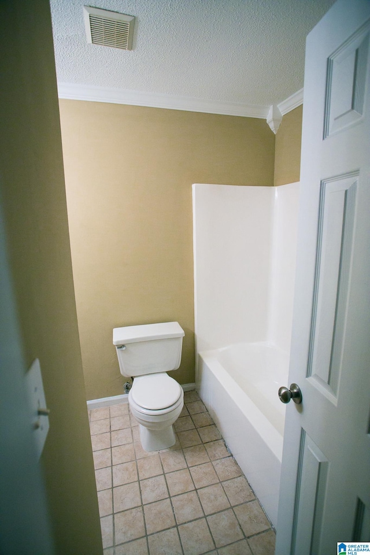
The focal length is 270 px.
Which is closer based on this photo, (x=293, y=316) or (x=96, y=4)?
(x=293, y=316)

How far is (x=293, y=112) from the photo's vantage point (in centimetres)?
212

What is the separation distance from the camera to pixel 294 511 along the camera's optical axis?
3.25 feet

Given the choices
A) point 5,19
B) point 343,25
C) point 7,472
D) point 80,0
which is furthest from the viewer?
point 80,0

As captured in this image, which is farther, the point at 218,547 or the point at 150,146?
the point at 150,146

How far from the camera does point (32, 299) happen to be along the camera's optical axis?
474 mm

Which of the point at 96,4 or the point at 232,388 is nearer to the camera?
the point at 96,4

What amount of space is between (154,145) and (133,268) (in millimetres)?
994

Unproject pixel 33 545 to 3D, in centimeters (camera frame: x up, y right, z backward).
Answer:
(-41, -23, -40)

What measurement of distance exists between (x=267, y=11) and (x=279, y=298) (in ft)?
6.40

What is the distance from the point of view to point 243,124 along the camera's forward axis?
229cm

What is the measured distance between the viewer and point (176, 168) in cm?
220

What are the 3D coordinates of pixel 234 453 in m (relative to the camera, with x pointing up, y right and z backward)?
(-1.20, 0.34, -1.82)

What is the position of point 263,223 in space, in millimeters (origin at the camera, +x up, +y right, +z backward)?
(490, 711, -2424)

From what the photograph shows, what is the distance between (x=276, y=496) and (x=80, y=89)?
109 inches

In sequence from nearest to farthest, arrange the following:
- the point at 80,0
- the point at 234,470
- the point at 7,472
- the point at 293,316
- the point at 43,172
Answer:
the point at 7,472, the point at 43,172, the point at 293,316, the point at 80,0, the point at 234,470

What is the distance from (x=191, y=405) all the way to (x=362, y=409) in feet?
6.33

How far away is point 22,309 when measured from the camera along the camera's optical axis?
433mm

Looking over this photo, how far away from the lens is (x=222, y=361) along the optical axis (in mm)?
2369

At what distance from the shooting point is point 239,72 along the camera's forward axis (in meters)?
1.75

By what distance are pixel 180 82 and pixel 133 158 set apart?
609mm

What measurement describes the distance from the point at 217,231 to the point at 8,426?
83.6 inches

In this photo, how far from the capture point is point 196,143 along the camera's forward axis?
2.21m
